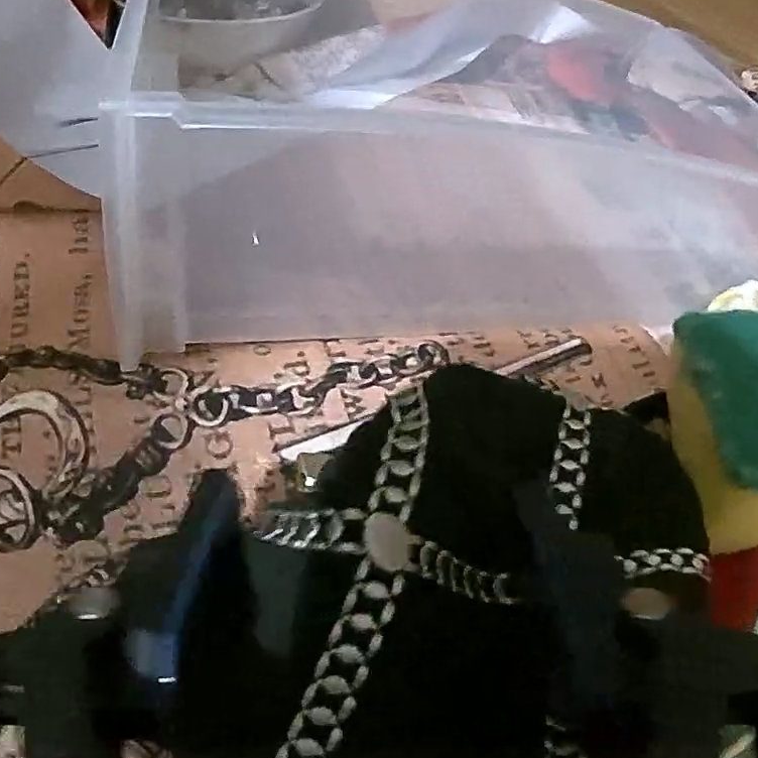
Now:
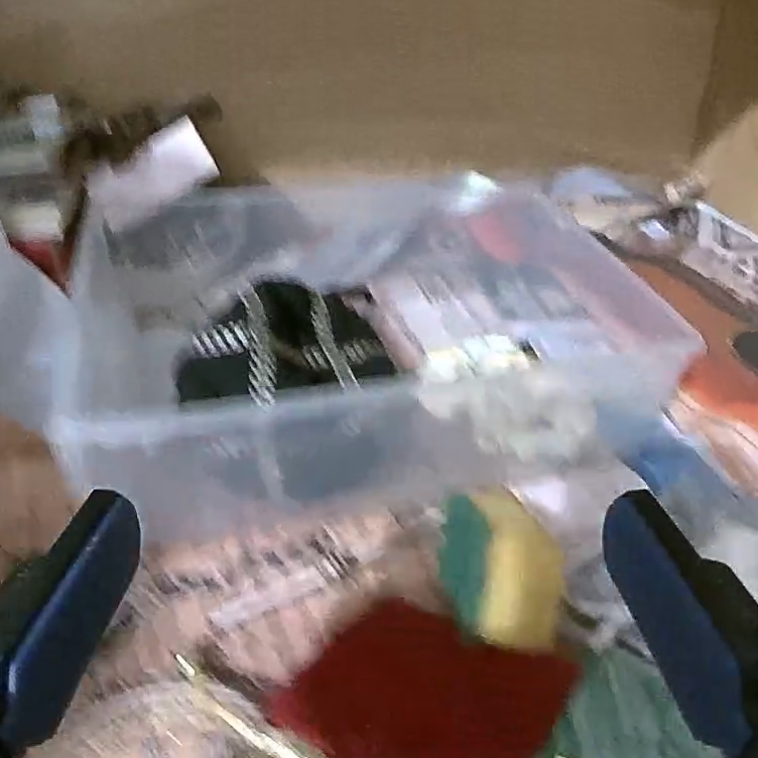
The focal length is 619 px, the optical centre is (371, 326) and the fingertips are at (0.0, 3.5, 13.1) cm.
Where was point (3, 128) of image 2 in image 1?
out of view
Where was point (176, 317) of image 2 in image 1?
[230, 79]
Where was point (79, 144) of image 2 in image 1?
out of view
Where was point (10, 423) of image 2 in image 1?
[10, 160]
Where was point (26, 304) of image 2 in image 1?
[51, 26]
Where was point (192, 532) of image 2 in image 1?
[257, 329]
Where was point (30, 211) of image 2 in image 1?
out of view
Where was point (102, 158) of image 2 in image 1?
out of view
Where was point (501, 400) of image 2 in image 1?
[640, 203]
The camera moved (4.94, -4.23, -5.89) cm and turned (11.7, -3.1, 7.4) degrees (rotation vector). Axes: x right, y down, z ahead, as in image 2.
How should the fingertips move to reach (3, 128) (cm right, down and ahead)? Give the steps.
In image 1: out of view, so can't triangulate
Estimated depth ≈ 25.9 cm
Right of the camera ≈ -18.4 cm
Down from the camera ≈ -9.9 cm
Offset = (right, down, depth) − fingertips = (-18.4, -9.9, 25.9) − (0.0, 3.5, 13.1) = (-18.4, -13.4, 12.8) cm
Would closing now pinch that exact spot? no
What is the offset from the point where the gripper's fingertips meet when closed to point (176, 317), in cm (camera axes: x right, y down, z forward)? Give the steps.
In image 1: (230, 79)
Lens distortion: too large to triangulate
Estimated depth ≈ 33.3 cm
Right of the camera ≈ -10.8 cm
Down from the camera ≈ -0.5 cm
Offset = (right, down, depth) − fingertips = (-10.8, -0.5, 33.3) − (0.0, 3.5, 13.1) = (-10.8, -4.0, 20.2) cm
Would closing now pinch that exact spot? no
